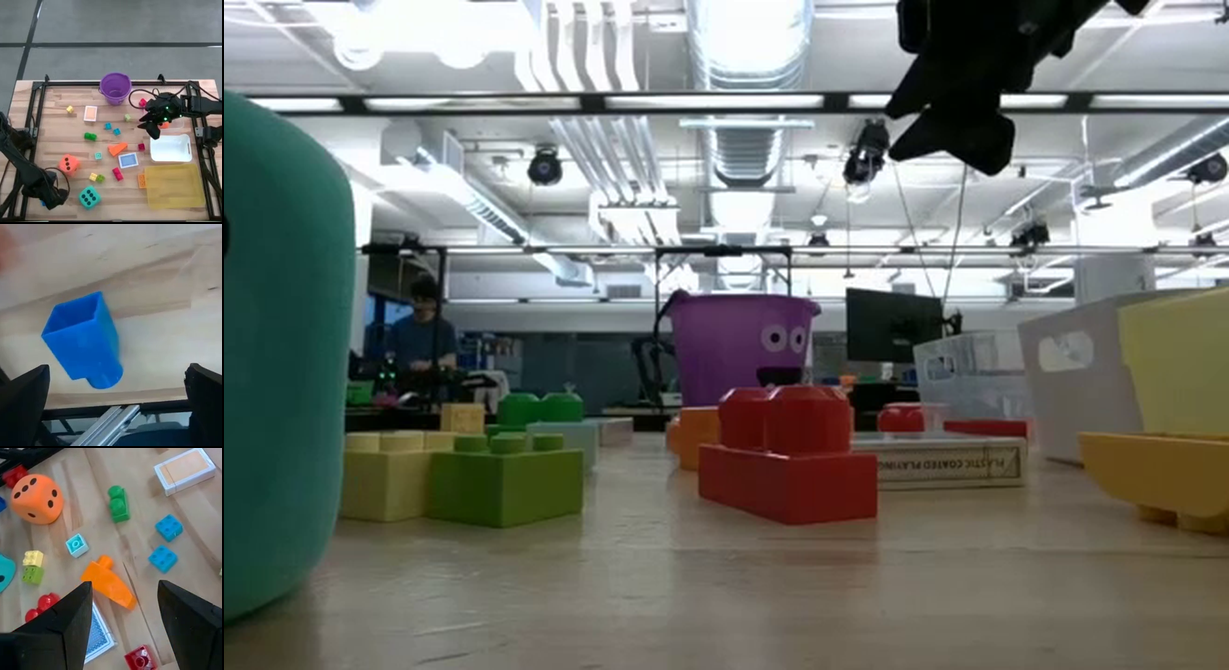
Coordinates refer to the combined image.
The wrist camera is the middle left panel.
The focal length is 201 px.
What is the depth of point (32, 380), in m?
0.086
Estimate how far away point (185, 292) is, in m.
0.117
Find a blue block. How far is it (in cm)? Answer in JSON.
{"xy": [83, 339], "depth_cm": 10.5}
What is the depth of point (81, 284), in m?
0.118
